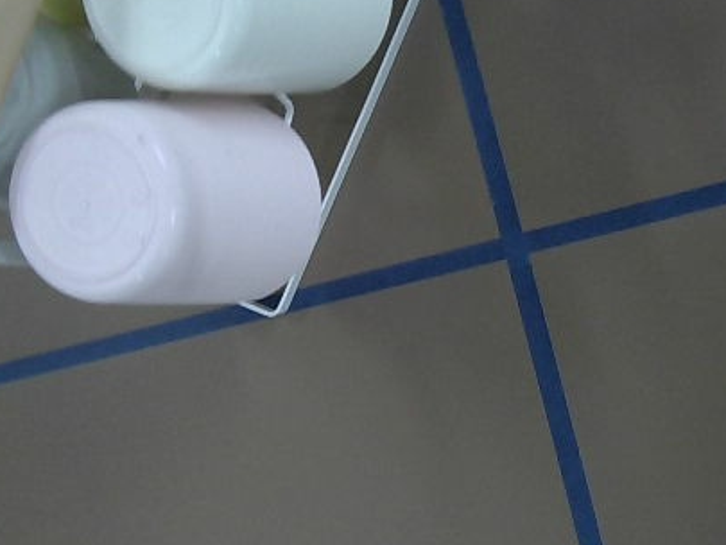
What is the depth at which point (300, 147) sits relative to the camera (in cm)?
28.8

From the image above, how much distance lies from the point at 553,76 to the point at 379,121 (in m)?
0.080

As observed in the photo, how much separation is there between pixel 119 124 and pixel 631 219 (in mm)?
229

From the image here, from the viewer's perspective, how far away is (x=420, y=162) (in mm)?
377

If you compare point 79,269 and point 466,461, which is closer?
point 79,269

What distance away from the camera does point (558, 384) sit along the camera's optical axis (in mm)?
367

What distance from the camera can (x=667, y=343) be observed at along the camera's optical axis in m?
0.360

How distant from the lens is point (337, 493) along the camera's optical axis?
1.257 ft

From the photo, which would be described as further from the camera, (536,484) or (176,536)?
(176,536)

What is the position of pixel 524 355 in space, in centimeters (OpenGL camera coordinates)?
(7.2, -3.7, -37.0)

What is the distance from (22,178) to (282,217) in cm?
7.8

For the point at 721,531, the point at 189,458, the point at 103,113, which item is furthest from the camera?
the point at 189,458

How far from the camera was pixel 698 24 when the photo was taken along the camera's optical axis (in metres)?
0.358

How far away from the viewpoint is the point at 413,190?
0.378m

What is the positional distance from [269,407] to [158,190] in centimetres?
18.5

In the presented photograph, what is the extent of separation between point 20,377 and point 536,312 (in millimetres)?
249

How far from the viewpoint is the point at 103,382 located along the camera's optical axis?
0.401 meters

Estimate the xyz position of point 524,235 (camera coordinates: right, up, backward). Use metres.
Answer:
(0.072, 0.016, -0.370)

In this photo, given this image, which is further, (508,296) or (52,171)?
(508,296)

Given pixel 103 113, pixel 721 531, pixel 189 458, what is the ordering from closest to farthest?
pixel 103 113 → pixel 721 531 → pixel 189 458

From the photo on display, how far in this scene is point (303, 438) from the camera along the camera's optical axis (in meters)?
0.386

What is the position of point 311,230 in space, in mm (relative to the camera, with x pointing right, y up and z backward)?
(-18, 15, -288)

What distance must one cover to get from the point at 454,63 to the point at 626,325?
139mm
